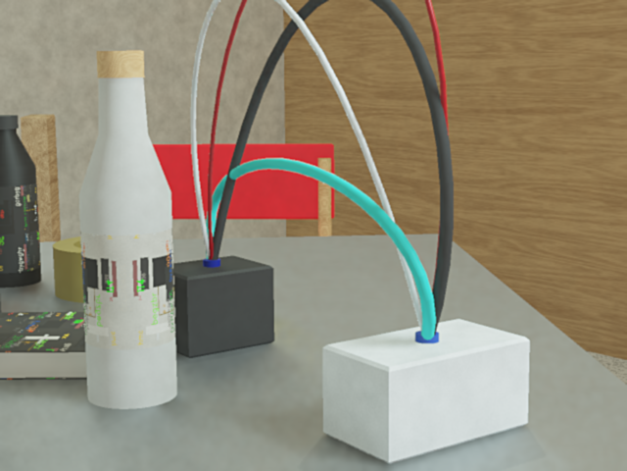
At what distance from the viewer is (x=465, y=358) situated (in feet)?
2.06

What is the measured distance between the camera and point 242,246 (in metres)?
1.31

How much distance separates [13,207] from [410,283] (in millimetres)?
567

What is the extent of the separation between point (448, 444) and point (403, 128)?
380.8 cm

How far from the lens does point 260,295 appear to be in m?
0.85

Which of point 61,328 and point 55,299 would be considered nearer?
point 61,328

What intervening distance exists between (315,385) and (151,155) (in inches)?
7.75

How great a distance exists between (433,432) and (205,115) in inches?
162.03

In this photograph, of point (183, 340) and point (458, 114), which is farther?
point (458, 114)

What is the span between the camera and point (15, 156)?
1079 mm

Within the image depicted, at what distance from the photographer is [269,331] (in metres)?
0.86

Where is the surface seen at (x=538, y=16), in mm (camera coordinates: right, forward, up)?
(797, 3822, 776)

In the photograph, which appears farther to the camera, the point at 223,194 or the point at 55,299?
the point at 55,299

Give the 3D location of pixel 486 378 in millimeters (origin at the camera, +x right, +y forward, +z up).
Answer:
(103, 640, -85)

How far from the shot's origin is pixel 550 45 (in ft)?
12.46

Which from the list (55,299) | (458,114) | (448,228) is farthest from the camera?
(458,114)

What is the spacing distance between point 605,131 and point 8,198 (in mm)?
2915

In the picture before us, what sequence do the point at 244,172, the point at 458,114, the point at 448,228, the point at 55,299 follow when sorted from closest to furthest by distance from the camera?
the point at 448,228
the point at 244,172
the point at 55,299
the point at 458,114

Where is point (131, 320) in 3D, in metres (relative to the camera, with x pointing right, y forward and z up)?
(-0.118, 0.697, -0.055)

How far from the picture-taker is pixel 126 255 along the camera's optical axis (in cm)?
69.0

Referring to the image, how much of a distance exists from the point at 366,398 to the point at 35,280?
1.924ft

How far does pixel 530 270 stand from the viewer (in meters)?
3.98

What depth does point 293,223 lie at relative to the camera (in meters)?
4.98
